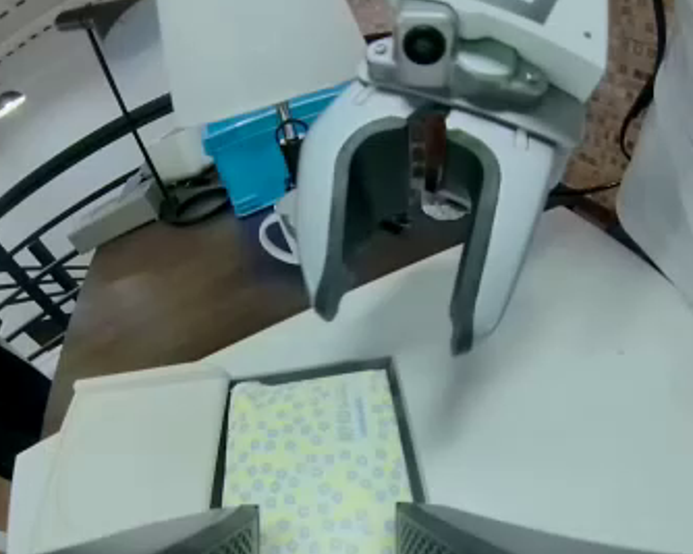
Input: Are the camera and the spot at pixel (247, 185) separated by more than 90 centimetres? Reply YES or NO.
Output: NO
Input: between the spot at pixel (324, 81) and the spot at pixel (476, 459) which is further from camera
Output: spot at pixel (324, 81)
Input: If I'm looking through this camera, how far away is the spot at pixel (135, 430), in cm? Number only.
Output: 16.9
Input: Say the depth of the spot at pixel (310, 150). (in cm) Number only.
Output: 14.7
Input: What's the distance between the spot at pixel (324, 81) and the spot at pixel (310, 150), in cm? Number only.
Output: 17.5
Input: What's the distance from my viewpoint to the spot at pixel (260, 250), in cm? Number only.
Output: 45.4
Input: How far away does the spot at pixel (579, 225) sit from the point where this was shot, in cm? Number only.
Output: 37.7
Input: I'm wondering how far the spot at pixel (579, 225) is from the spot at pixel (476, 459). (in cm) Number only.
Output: 35.4
